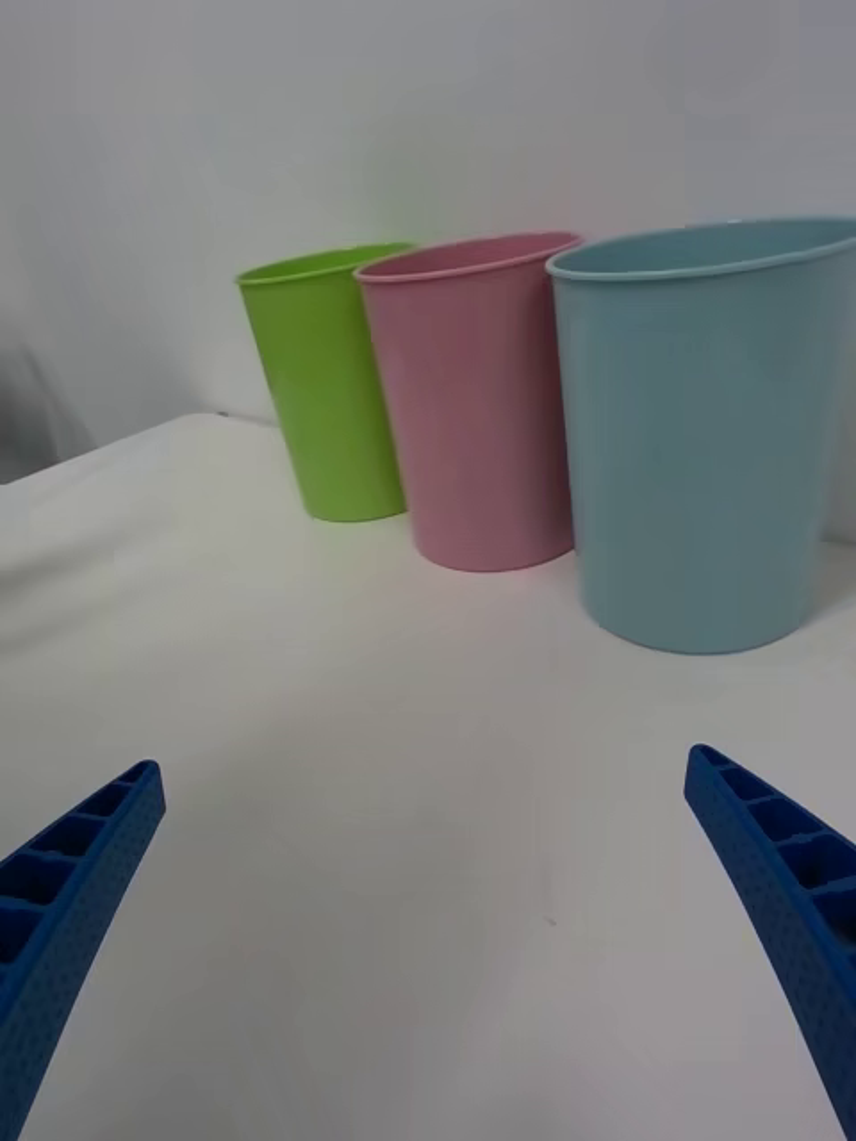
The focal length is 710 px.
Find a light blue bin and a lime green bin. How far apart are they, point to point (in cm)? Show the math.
Light blue bin: pixel (699, 405), depth ≈ 34.6 cm
Lime green bin: pixel (311, 330), depth ≈ 56.8 cm
Difference in the image plane ≈ 25.4 cm
Depth difference = 56.8 − 34.6 = 22.2 cm
Total distance = √(difference in the image plane² + depth difference²) = √(25.4² + 22.2²) = 33.7 cm
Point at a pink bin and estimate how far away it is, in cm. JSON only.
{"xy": [468, 362], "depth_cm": 45.8}
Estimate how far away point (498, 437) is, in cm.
48.5
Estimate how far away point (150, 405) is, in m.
1.234
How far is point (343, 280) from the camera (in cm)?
54.5
